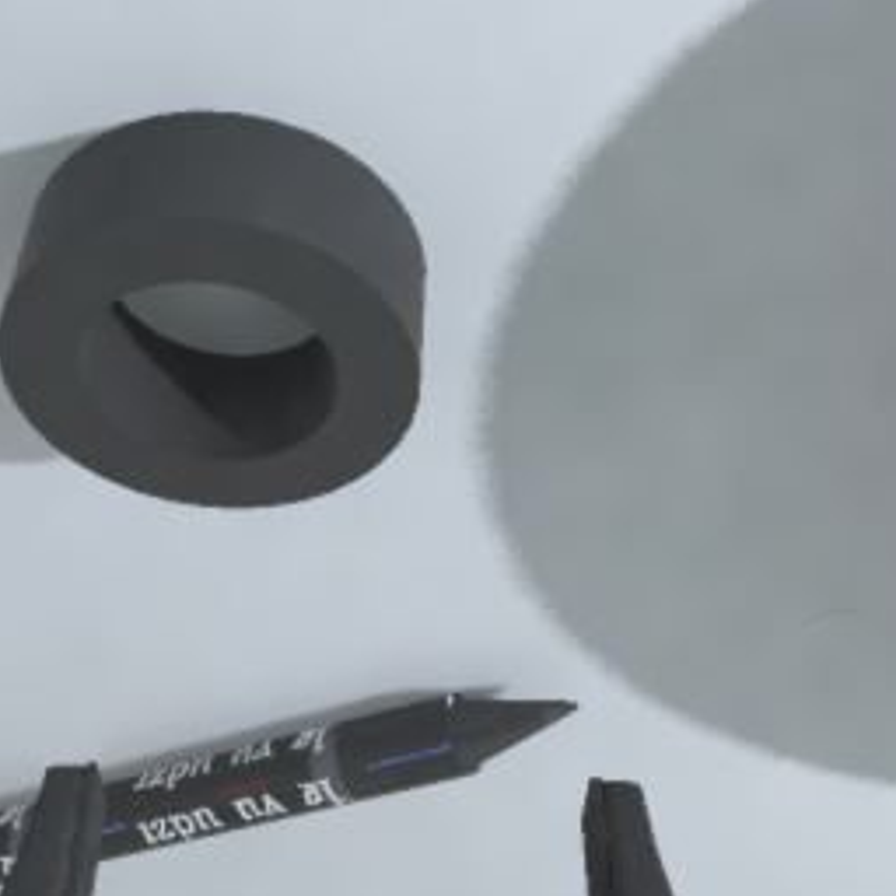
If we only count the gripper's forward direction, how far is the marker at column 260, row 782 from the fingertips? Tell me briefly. About 75 millimeters, forward only.
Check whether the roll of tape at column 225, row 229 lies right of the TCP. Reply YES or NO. NO.
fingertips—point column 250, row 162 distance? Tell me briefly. Something like 76 millimeters.
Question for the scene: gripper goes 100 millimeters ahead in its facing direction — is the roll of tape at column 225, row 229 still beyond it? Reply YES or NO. NO.
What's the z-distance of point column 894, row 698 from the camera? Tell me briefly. About 266 millimeters.
